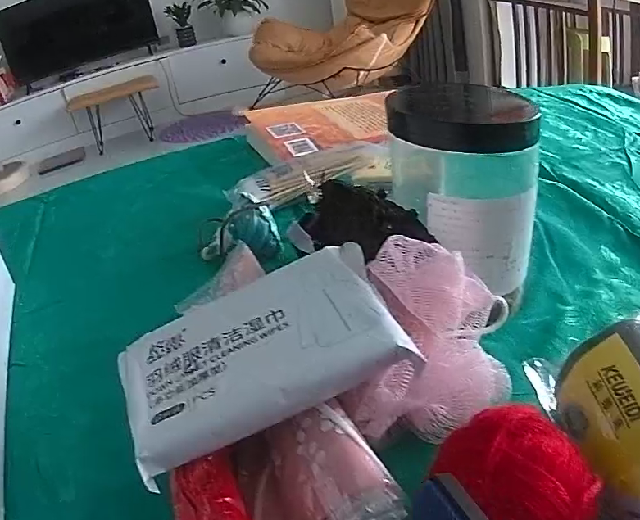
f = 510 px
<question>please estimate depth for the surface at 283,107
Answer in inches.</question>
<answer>23.2 in</answer>
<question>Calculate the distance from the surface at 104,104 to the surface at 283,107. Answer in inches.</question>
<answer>91.4 in</answer>
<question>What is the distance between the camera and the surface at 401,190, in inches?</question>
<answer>10.7 in</answer>
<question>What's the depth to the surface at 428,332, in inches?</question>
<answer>8.4 in</answer>
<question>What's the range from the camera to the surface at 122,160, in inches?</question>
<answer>90.6 in</answer>
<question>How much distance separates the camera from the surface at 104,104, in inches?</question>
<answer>98.9 in</answer>
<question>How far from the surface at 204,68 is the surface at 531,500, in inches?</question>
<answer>112.6 in</answer>
